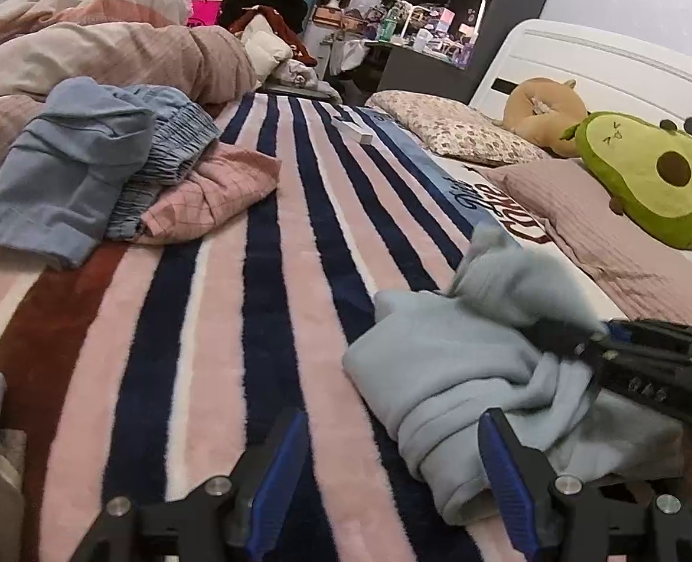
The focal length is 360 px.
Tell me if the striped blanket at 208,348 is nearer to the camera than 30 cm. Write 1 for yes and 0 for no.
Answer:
1
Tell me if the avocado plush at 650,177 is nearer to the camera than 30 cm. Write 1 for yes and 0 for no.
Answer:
0
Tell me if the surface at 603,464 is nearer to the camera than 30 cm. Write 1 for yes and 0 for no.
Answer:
1
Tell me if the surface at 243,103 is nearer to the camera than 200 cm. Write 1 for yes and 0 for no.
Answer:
1
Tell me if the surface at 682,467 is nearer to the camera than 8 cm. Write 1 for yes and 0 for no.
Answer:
0
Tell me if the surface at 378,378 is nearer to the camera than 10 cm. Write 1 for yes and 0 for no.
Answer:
0
